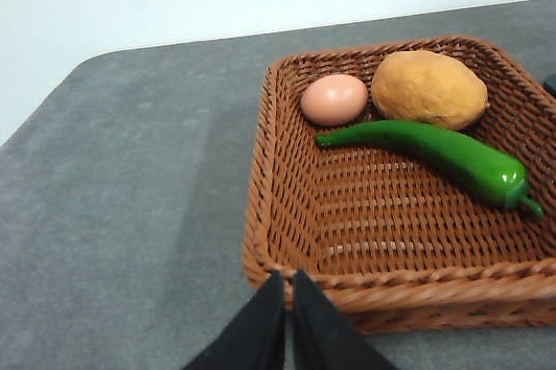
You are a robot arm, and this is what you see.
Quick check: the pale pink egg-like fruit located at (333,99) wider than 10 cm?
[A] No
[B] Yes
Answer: A
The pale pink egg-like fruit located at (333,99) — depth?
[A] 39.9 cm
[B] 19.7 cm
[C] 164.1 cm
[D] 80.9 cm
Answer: A
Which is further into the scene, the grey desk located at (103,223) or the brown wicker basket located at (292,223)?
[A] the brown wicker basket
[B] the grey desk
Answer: B
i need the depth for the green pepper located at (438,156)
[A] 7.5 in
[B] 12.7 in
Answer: B
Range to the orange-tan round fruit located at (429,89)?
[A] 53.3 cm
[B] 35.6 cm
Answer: B
